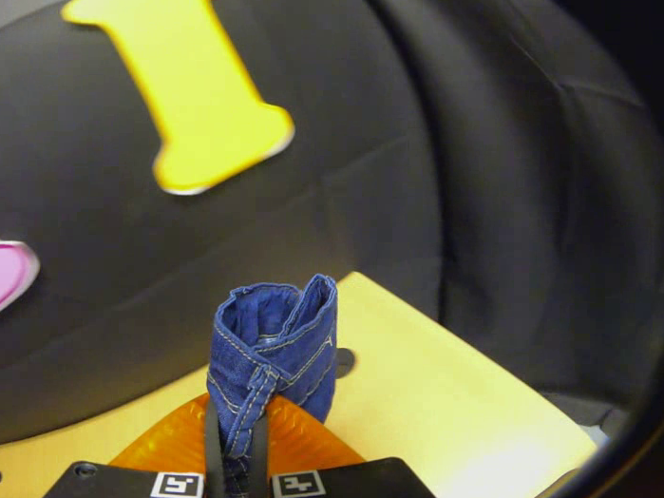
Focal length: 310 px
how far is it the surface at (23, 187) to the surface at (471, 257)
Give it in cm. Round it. 81 centimeters
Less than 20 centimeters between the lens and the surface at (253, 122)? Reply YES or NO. NO
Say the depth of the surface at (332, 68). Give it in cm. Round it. 37 centimeters
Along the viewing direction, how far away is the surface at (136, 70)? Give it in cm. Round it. 22 centimeters
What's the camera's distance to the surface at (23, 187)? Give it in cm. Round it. 19 centimeters
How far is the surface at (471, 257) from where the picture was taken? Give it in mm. 656 millimeters
